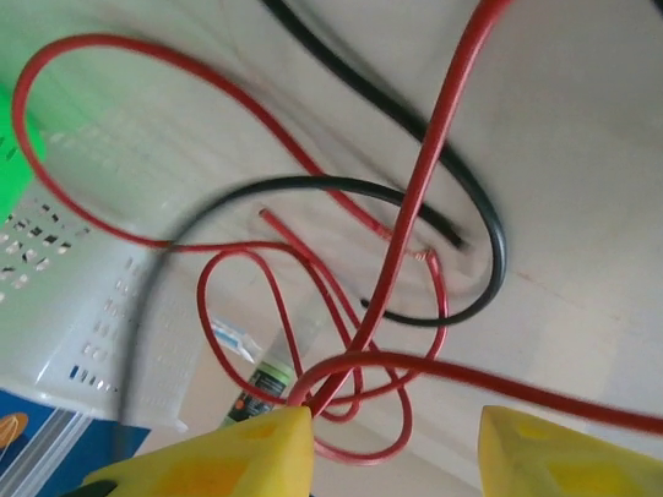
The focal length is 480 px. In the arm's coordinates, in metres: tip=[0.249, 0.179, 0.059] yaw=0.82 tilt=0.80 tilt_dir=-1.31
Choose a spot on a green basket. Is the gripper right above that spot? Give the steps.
Green basket: pixel (20, 168)
Going straight down, the gripper lands at: (489, 255)
Offset right in the image ≈ -0.200 m
Offset up in the image ≈ -0.070 m (as if seen from straight overhead; perspective puts the point's pixel above the landing spot)
Image right, in the arm's axes = (cos(yaw), sin(yaw)) = (cos(0.82), sin(0.82)) = (0.682, 0.731)
Image up, in the arm's axes = (-sin(yaw), cos(yaw)) = (-0.731, 0.682)
Move = offset right × image right + offset up × image up = -0.200 × (0.682, 0.731) + (-0.070) × (-0.731, 0.682) = (-0.085, -0.194) m
New position = tip + move = (0.249, 0.179) + (-0.085, -0.194) = (0.164, -0.015) m
Distance to move = √((-0.085)² + (-0.194)²) = 0.212 m
Lined up (within 0.02 m)? 0.212 ≥ 0.02, so no
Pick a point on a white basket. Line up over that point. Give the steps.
White basket: pixel (69, 278)
Going straight down, the gripper lands at: (489, 255)
Offset right in the image ≈ -0.206 m
Offset up in the image ≈ -0.146 m
Image right, in the arm's axes = (cos(yaw), sin(yaw)) = (cos(0.82), sin(0.82)) = (0.682, 0.731)
Image up, in the arm's axes = (-sin(yaw), cos(yaw)) = (-0.731, 0.682)
Move = offset right × image right + offset up × image up = -0.206 × (0.682, 0.731) + (-0.146) × (-0.731, 0.682) = (-0.034, -0.250) m
New position = tip + move = (0.249, 0.179) + (-0.034, -0.250) = (0.215, -0.071) m
Distance to move = √((-0.034)² + (-0.250)²) = 0.252 m
Lined up to begin with (within 0.02 m)? 0.252 ≥ 0.02, so no
